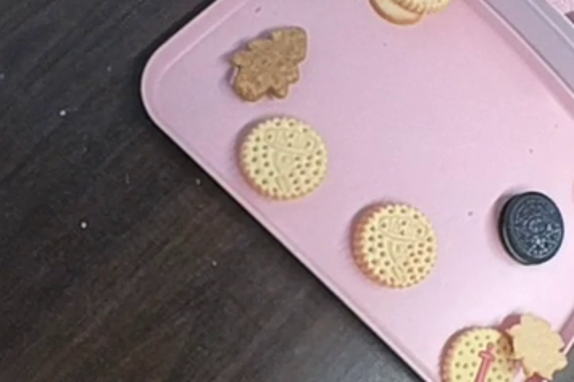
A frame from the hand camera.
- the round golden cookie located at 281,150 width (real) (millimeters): 48
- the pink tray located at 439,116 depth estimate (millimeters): 322
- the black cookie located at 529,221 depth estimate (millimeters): 310
